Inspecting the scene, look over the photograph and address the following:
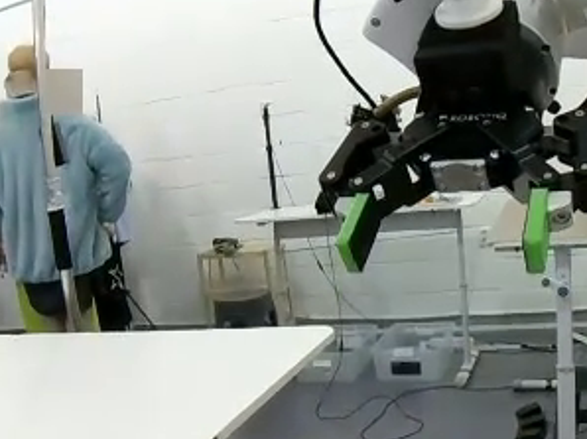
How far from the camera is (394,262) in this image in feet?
13.148

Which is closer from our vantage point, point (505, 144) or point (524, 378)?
point (505, 144)

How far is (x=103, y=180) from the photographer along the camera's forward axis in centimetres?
256.1

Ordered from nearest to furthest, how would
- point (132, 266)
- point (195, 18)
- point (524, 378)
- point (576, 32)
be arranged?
point (576, 32) < point (524, 378) < point (195, 18) < point (132, 266)

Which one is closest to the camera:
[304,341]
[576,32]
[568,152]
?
[568,152]

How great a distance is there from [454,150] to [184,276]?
14.787 feet

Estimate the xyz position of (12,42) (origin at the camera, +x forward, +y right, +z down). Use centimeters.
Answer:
(492.1, -208.6, -132.6)

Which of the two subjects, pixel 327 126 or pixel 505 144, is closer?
pixel 505 144

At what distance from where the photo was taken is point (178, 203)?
4.730m

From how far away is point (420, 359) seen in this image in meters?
3.652

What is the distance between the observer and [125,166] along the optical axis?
101.91 inches

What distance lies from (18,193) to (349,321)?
87.54 inches

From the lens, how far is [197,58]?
452.8 cm

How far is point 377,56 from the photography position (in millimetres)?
4119

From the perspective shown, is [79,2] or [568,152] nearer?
[568,152]

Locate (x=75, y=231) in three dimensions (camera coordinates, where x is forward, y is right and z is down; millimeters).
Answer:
(2560, -803, 28)

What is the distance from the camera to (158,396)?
1.038 metres

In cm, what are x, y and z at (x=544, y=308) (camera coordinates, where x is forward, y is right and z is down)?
(379.1, 139.5, 48.3)

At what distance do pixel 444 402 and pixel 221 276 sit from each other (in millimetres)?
1582

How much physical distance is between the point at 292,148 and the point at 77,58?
1763mm

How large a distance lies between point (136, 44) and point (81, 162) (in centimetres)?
238.4

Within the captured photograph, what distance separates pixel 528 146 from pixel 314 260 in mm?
3820

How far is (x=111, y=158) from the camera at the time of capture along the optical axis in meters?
2.545
